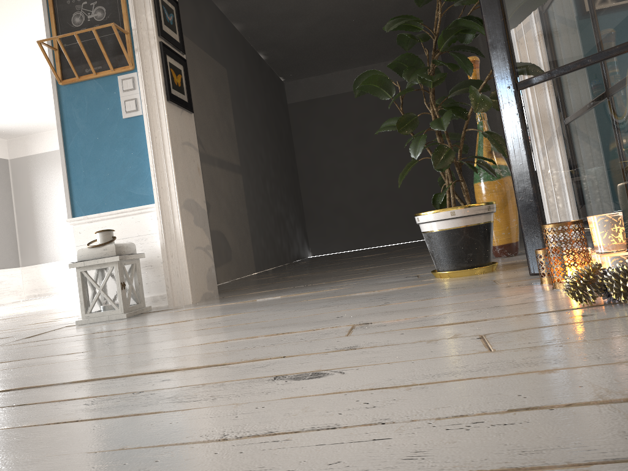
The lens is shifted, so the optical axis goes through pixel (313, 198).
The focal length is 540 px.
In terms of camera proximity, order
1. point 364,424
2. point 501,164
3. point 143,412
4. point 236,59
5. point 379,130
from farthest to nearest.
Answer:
1. point 236,59
2. point 501,164
3. point 379,130
4. point 143,412
5. point 364,424

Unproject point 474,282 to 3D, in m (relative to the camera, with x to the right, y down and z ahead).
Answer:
(0.60, 0.31, 2.03)

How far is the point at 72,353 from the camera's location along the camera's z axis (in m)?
1.80

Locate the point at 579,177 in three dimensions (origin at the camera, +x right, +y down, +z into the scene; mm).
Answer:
(840, -66, 1715)

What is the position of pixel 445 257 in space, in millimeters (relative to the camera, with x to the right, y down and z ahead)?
(565, 255, 2331)

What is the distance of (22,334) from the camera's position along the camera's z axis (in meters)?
2.75

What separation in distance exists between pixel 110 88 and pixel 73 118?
0.29 metres

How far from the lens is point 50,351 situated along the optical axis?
1.92 meters

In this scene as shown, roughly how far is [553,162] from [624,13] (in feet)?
1.58

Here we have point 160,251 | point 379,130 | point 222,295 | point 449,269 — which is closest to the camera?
point 449,269

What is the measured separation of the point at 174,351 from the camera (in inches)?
59.1

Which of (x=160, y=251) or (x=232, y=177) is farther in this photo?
(x=232, y=177)

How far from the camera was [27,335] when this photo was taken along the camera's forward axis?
2675mm

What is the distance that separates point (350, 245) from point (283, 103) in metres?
2.58

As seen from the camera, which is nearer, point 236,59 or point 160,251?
point 160,251

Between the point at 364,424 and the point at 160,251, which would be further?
the point at 160,251

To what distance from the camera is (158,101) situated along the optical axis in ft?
10.3

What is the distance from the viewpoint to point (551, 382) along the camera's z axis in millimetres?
746

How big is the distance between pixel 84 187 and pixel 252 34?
4.35m

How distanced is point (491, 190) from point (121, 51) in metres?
2.27

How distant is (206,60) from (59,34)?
85.3 inches

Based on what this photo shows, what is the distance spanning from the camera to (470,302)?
158 centimetres

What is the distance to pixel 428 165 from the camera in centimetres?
878
